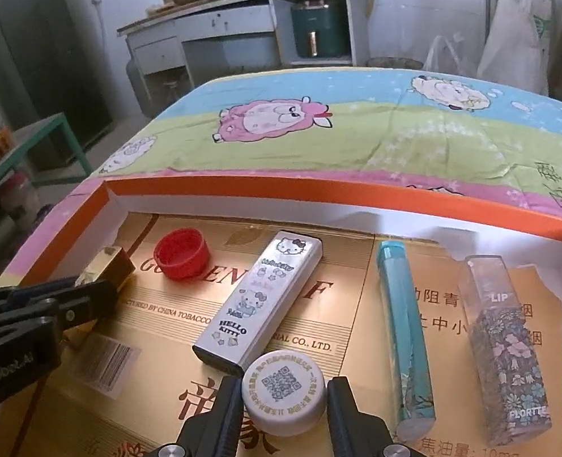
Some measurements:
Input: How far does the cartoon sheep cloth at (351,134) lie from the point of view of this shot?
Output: 11.1 inches.
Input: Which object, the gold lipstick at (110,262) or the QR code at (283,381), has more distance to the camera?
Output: The gold lipstick.
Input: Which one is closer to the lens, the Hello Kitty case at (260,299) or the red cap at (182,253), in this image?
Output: The Hello Kitty case.
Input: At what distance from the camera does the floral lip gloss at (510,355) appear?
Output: 4.0 inches.
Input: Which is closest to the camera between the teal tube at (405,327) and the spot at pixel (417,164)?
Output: The teal tube at (405,327).
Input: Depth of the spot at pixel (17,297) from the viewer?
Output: 5.5 inches.
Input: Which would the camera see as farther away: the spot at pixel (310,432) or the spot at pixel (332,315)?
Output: The spot at pixel (332,315).
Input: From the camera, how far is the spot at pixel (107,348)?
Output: 6.2 inches.
